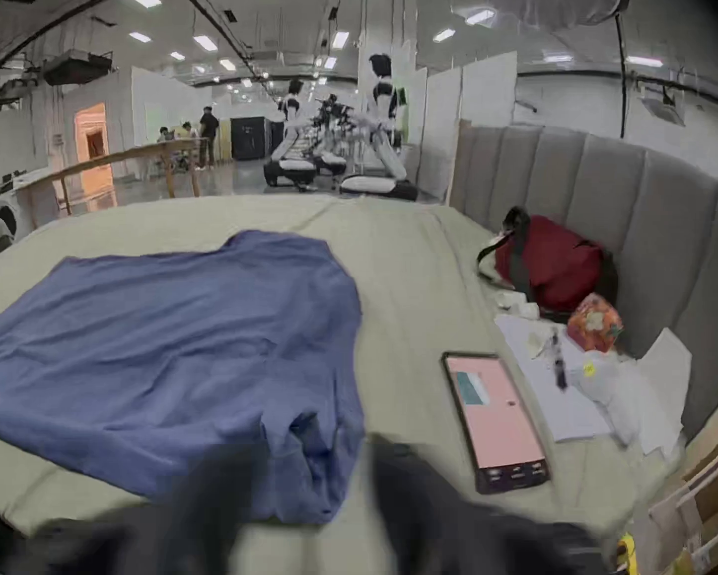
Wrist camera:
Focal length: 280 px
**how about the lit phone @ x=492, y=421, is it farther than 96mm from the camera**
Yes.

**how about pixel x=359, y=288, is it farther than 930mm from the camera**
No.

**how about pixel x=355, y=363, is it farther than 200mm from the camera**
Yes.

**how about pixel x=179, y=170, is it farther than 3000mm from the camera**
Yes.

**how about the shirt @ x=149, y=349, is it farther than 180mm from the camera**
Yes.

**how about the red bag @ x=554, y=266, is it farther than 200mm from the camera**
Yes.

